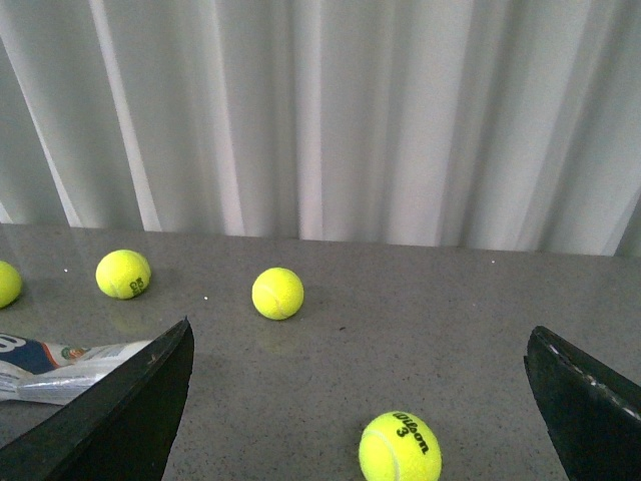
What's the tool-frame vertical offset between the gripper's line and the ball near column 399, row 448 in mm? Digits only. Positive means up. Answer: -217
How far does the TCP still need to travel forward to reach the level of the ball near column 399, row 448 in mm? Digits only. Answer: 109
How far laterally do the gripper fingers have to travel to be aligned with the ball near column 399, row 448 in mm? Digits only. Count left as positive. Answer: -51
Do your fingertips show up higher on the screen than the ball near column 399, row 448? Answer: yes
